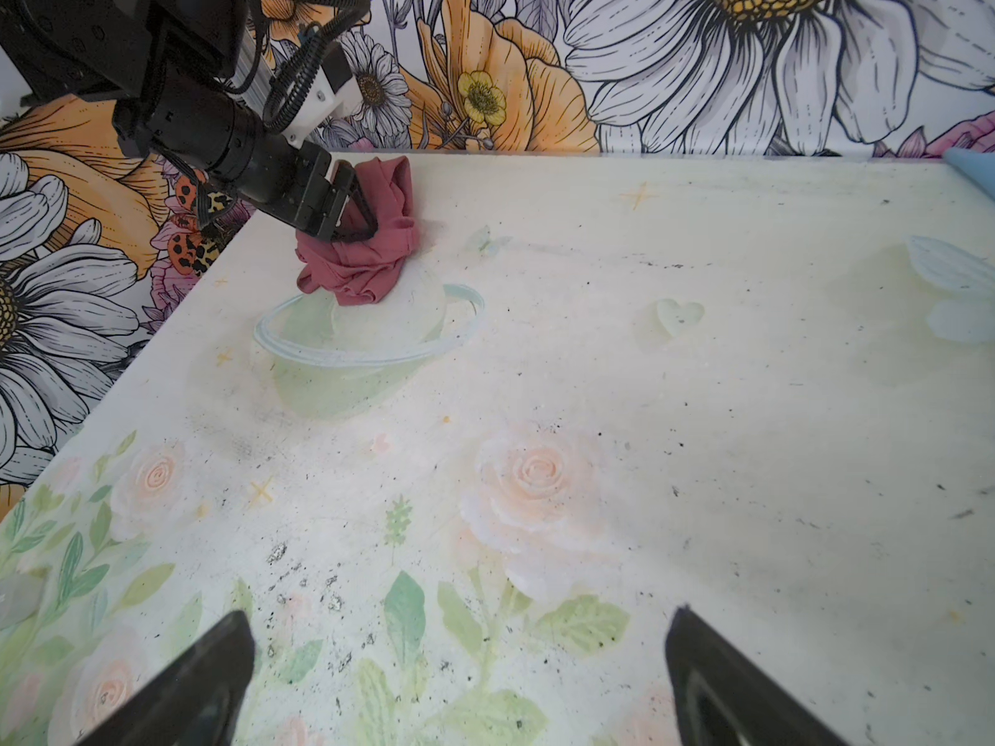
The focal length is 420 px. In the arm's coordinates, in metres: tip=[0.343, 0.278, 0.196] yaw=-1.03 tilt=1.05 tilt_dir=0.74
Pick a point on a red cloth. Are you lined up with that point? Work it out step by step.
Red cloth: pixel (366, 262)
Where the gripper would land if lowered vertically: (558, 651)
Offset right in the image ≈ -0.143 m
Offset up in the image ≈ 0.318 m
Image right, in the arm's axes = (cos(yaw), sin(yaw)) = (cos(-1.03), sin(-1.03)) = (0.515, -0.857)
Image up, in the arm's axes = (-sin(yaw), cos(yaw)) = (0.857, 0.515)
Move = offset right × image right + offset up × image up = -0.143 × (0.515, -0.857) + 0.318 × (0.857, 0.515) = (0.199, 0.286) m
Target = tip + move = (0.343, 0.278) + (0.199, 0.286) = (0.542, 0.564) m
Distance to move = √(0.199² + 0.286²) = 0.348 m
Lined up (within 0.02 m)? 0.348 ≥ 0.02, so no
